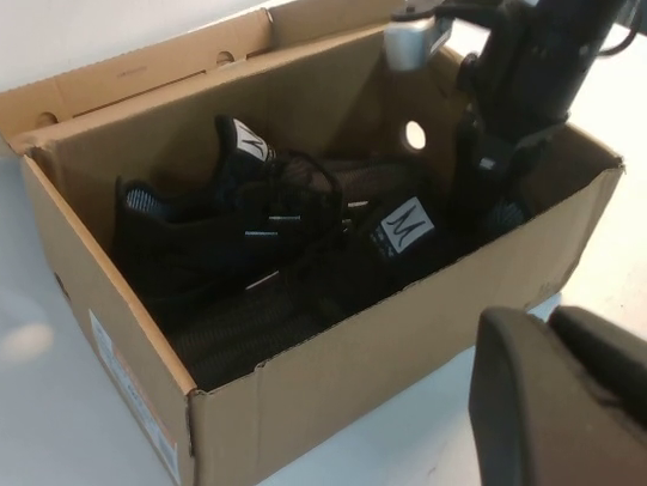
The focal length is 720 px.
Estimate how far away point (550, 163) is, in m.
0.506
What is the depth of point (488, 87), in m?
0.429
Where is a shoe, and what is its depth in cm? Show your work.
Pixel: (188, 249)
Edge pixels: (219, 141), (293, 258)
Size in pixels = √((293 − 219)² + (258 − 141)²) = 138 px
Physical size ≈ 9.5 cm
Depth = focal length × physical size / size in pixels = 720 × 9.5 / 138 = 49.6 cm
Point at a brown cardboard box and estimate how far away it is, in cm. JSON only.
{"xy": [297, 70], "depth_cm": 54.0}
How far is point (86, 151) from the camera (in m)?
0.471
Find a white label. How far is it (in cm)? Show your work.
Pixel: (409, 223)
Edge pixels: (388, 238), (425, 211)
Size in pixels = √((425 − 388)² + (238 − 211)²) = 46 px
Physical size ≈ 3.1 cm
Depth = focal length × physical size / size in pixels = 720 × 3.1 / 46 = 48.5 cm
